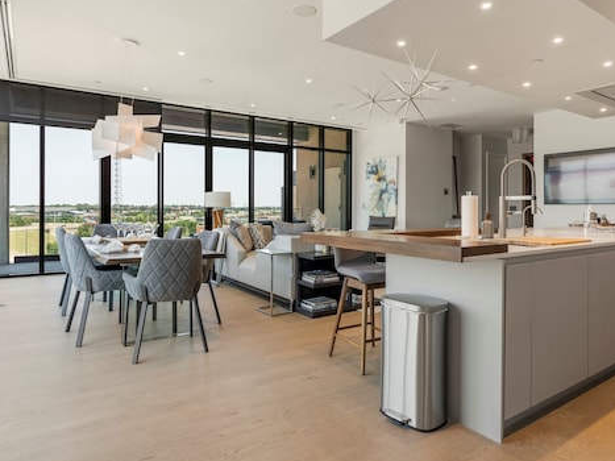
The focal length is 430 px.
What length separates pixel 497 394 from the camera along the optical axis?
6.93 ft

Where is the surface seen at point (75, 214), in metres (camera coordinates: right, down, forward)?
(-3.84, -0.28, 7.30)

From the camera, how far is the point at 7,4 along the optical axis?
3.95 metres

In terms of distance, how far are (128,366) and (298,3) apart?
3300 mm

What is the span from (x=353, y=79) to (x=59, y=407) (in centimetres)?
527

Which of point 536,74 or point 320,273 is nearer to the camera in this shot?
point 536,74

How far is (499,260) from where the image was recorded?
2063 millimetres

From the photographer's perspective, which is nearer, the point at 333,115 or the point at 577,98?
the point at 577,98

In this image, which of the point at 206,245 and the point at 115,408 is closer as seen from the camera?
the point at 115,408

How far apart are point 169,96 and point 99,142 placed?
2.85 m

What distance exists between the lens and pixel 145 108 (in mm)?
7846

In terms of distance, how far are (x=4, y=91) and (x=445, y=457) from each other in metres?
7.73

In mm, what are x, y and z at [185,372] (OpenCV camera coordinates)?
(-852, 986, 3090)

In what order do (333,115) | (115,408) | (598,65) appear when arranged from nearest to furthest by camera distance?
(115,408) → (598,65) → (333,115)

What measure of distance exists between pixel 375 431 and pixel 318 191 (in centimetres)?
813

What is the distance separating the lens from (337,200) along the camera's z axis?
10527mm

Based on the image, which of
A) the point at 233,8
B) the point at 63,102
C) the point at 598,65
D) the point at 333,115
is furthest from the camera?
the point at 333,115

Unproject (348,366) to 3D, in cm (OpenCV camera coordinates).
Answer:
(30, 98, 315)

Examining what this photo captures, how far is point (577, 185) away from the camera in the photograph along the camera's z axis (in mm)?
7483

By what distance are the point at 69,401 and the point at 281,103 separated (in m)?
6.21

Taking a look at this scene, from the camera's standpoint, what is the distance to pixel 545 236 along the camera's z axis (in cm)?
343

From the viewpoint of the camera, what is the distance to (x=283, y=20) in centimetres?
417

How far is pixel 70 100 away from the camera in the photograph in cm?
718
